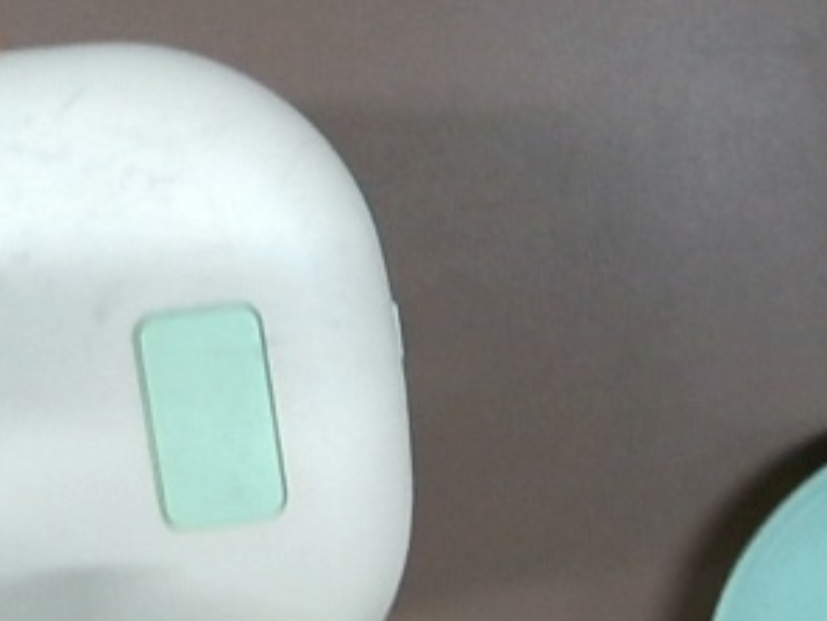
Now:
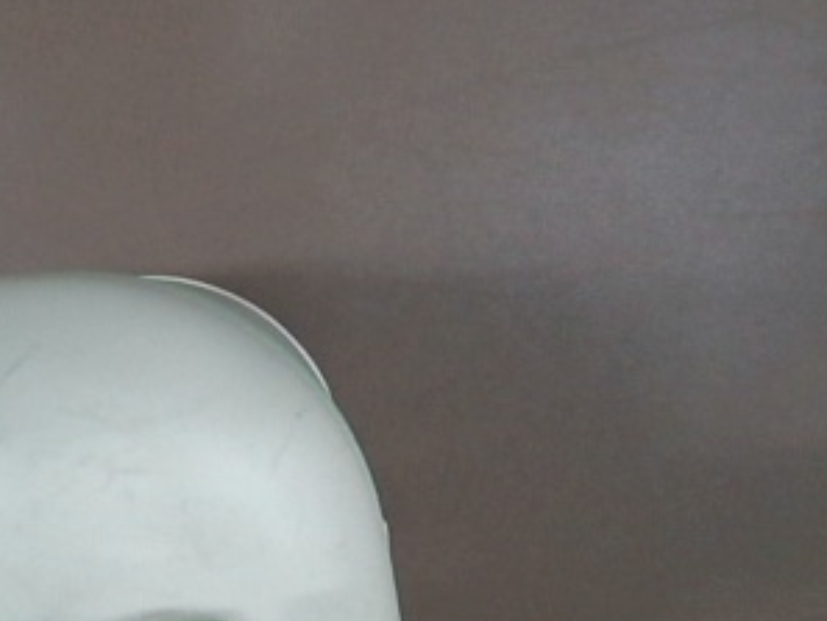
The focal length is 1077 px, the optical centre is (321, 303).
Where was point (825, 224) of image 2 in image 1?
[805, 56]
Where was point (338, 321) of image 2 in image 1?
[357, 155]
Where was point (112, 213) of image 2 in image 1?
hidden
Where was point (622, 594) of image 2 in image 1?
[620, 400]
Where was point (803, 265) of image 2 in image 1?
[785, 95]
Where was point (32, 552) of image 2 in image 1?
[90, 246]
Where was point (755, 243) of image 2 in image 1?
[740, 75]
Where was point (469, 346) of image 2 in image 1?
[476, 176]
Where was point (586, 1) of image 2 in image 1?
out of view
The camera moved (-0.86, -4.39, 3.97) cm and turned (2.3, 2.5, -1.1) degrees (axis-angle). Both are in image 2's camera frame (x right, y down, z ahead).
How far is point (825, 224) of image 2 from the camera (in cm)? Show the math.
In image 1: (805, 56)
Lens distortion: small
With the camera's turn undone = (805, 56) rotated by (-2.3, -2.5, 1.1) degrees = (750, 114)
Shift in y = 114 − 224 = -110 px
Pixels from centre = 114 − 303 = -189 px
Depth = (focal length × move down − pixels from centre × move ahead) ÷ shift = (1077 × (-4.39) − (-189) × 3.97) ÷ (-110) = (-4728.03 − (-750.33)) ÷ (-110) = -3977.7 ÷ (-110) = 36.2 cm
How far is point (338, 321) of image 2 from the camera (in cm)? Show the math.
In image 1: (357, 155)
Lens distortion: small
With the camera's turn undone = (357, 155) rotated by (-2.3, -2.5, 1.1) degrees = (312, 199)
Shift in y = 199 − 321 = -122 px
Pixels from centre = 199 − 303 = -104 px
Depth = (focal length × move down − pixels from centre × move ahead) ÷ shift = (1077 × (-4.39) − (-104) × 3.97) ÷ (-122) = (-4728.03 − (-412.88)) ÷ (-122) = -4315.15 ÷ (-122) = 35.4 cm
